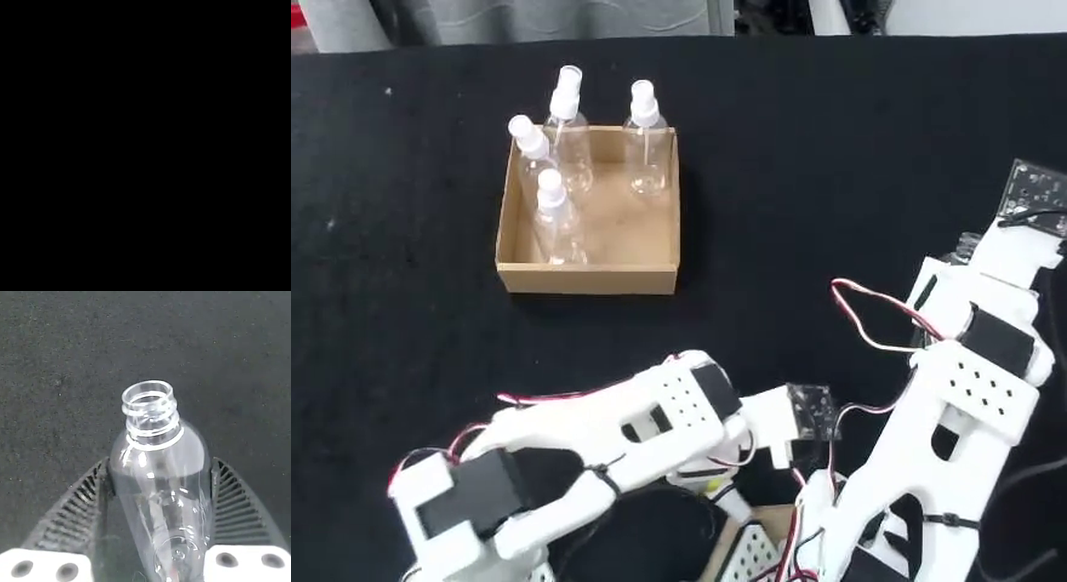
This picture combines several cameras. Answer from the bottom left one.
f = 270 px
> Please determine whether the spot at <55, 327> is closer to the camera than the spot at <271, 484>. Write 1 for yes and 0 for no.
0
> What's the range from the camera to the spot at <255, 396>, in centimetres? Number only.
23.2
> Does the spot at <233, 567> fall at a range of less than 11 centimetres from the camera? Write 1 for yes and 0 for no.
1
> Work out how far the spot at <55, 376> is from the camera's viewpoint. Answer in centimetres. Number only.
24.5
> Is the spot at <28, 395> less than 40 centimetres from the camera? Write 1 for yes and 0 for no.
1
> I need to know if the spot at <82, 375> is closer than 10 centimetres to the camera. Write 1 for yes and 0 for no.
0
